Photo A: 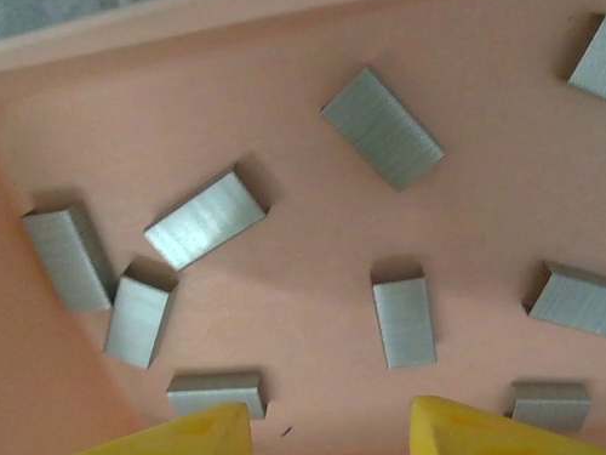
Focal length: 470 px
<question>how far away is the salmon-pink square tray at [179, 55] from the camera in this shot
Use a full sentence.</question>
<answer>The depth of the salmon-pink square tray at [179, 55] is 0.096 m.</answer>
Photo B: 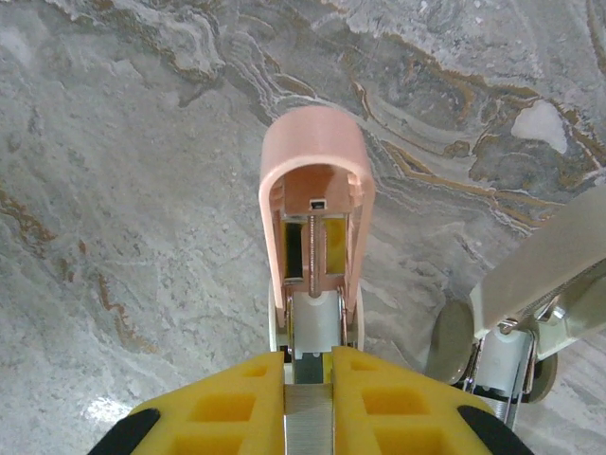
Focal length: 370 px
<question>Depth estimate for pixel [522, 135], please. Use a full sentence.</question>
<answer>The distance between the lens and pixel [522, 135] is 0.137 m.</answer>
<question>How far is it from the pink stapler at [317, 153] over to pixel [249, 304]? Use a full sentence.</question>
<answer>The estimated distance from pixel [249, 304] to the pink stapler at [317, 153] is 0.078 m.</answer>
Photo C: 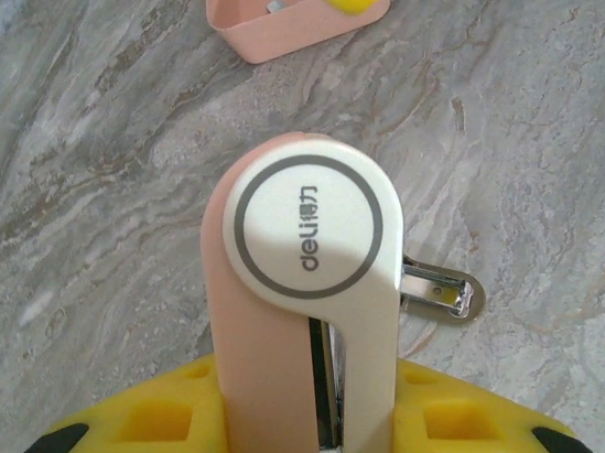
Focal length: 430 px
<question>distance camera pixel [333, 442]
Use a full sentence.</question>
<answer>By my estimate, pixel [333, 442] is 0.064 m from the camera.</answer>
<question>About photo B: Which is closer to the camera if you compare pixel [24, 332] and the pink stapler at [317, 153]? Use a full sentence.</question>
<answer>Comparing how far pixel [24, 332] and the pink stapler at [317, 153] are from the camera, the nearer is the pink stapler at [317, 153].</answer>
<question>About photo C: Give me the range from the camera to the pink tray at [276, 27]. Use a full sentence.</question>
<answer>The distance from the camera to the pink tray at [276, 27] is 0.291 m.</answer>
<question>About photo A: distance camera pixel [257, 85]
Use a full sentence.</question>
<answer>Pixel [257, 85] has a depth from the camera of 0.097 m.</answer>
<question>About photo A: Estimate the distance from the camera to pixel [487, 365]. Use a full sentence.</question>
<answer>The distance between the lens and pixel [487, 365] is 0.121 m.</answer>
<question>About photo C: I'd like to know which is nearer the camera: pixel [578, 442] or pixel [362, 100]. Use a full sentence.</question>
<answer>Comparing pixel [578, 442] with pixel [362, 100], the nearer to the camera is pixel [578, 442].</answer>
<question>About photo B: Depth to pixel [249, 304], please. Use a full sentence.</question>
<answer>Pixel [249, 304] sits 0.129 m from the camera.</answer>
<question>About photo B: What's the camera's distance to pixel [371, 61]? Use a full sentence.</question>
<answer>Pixel [371, 61] sits 0.140 m from the camera.</answer>
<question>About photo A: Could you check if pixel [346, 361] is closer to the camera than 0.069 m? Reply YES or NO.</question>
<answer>NO</answer>
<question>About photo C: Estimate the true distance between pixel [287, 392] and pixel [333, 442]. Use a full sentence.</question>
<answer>The straight-line distance between pixel [287, 392] and pixel [333, 442] is 0.011 m.</answer>
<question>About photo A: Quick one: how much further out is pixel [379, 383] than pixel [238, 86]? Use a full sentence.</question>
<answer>The distance from the camera to pixel [379, 383] exceeds that to pixel [238, 86] by 0.030 m.</answer>
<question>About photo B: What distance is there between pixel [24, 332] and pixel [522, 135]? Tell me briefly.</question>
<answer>Straight-line distance, pixel [24, 332] to pixel [522, 135]: 0.193 m.</answer>
